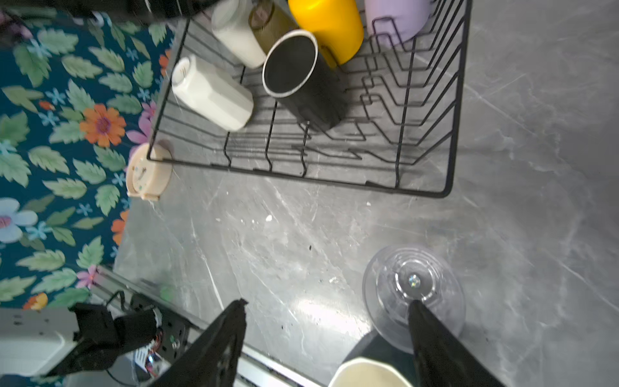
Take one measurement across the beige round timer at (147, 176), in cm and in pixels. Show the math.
Physical size: about 12.2 cm
Edge pixels: (143, 199), (154, 145)
Size in pixels = sqrt((154 - 143)^2 + (199 - 145)^2) = 55 px
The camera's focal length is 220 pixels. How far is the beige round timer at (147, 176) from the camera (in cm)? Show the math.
Depth = focal length * physical size / size in pixels = 220 * 12.2 / 55 = 48.8 cm
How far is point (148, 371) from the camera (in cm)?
41.1
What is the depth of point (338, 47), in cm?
30.8
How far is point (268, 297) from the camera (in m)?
0.35
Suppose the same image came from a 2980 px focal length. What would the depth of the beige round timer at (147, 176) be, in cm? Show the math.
Depth = focal length * physical size / size in pixels = 2980 * 12.2 / 55 = 661.0 cm
